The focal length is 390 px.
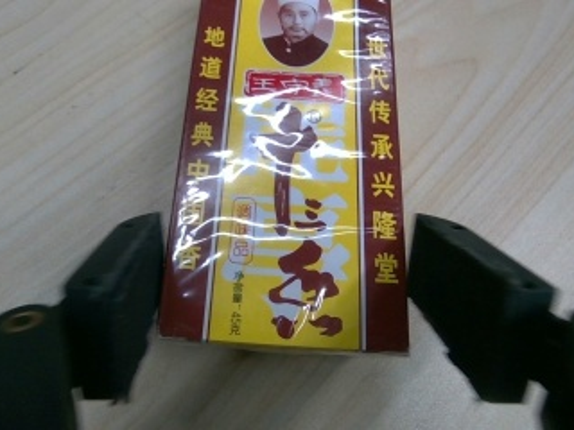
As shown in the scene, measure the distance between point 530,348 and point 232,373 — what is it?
0.073m

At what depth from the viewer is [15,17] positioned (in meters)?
0.138

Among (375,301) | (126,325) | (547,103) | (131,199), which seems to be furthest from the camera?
(547,103)

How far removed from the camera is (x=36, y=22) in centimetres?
13.8

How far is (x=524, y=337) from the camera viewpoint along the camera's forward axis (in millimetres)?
70

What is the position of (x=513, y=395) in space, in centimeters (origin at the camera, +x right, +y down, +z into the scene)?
(4.1, 3.2, 7.3)

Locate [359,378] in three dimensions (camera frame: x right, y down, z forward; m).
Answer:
(0.020, 0.047, 0.113)

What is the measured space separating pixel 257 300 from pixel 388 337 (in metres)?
0.032

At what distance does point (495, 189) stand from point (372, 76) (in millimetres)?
58

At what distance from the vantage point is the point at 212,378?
0.109m

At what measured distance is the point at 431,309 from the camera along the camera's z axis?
0.089 metres

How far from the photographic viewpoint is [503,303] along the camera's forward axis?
6.9 cm

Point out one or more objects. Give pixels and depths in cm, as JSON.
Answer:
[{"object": "box", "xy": [286, 135], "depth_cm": 10.6}]

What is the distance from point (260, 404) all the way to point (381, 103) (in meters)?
0.091

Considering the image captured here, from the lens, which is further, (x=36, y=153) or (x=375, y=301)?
(x=36, y=153)

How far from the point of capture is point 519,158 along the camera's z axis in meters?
0.139

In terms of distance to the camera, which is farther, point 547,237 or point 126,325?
point 547,237

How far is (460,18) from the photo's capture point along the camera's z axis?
15.5 cm
